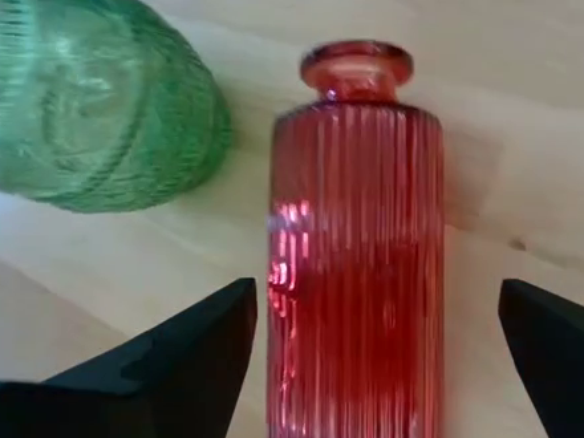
<question>what's the real distance point (x=515, y=286) to point (x=280, y=8)
(in mm) A rough figure will do.</question>
<answer>142</answer>
<question>Of the two, point (x=280, y=8) and point (x=515, y=286), which is closest to the camera?</question>
<answer>point (x=515, y=286)</answer>
<question>Depth reading at point (x=392, y=369) (mm)? A rough figure will do.</question>
<answer>101</answer>
